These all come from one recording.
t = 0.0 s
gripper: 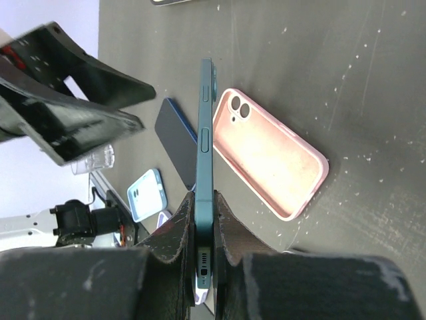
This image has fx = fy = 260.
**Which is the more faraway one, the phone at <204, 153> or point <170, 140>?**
Between the phone at <204, 153> and point <170, 140>, the one lying at greater depth is point <170, 140>.

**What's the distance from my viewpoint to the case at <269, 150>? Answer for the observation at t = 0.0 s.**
From the look of it, the case at <269, 150> is 27 centimeters from the camera.

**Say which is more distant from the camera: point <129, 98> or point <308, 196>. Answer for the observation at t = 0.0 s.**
When point <129, 98> and point <308, 196> are compared by camera distance, the farther is point <129, 98>.

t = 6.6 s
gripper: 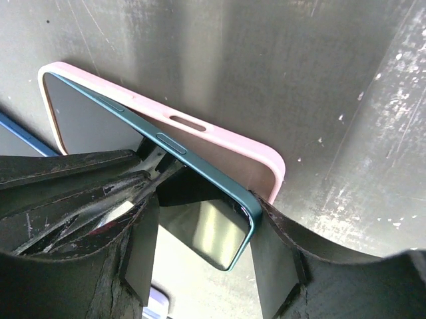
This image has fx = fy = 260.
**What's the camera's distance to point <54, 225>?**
Relative to the camera, point <54, 225> sits at a depth of 9 centimeters.

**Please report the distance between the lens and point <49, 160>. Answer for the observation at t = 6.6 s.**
Point <49, 160> appears at a camera distance of 10 centimeters.

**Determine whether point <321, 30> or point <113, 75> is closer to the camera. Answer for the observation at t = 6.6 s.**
Checking point <321, 30> against point <113, 75>, the one with less depth is point <321, 30>.

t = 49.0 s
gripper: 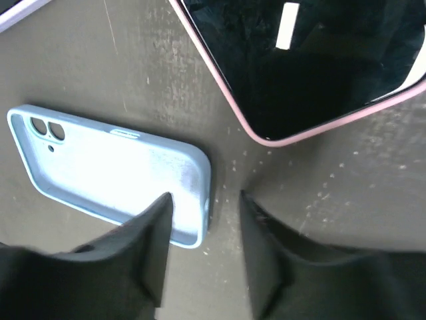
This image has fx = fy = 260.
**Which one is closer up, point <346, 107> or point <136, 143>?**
Between point <136, 143> and point <346, 107>, the nearer to the camera turns out to be point <346, 107>.

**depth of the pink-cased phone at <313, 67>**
The depth of the pink-cased phone at <313, 67> is 10 centimeters.

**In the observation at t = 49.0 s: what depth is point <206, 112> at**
Seen from the camera, point <206, 112> lies at a depth of 14 centimeters.

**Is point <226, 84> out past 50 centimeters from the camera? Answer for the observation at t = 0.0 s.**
no

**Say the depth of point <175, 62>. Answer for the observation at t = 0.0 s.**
From the lens, point <175, 62> is about 40 centimeters away.

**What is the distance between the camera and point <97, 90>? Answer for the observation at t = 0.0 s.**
The z-distance from the camera to point <97, 90> is 28 centimeters.

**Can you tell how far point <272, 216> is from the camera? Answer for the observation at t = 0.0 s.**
Seen from the camera, point <272, 216> lies at a depth of 28 centimeters.

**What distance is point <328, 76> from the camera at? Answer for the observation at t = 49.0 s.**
The distance from the camera to point <328, 76> is 10 centimeters.

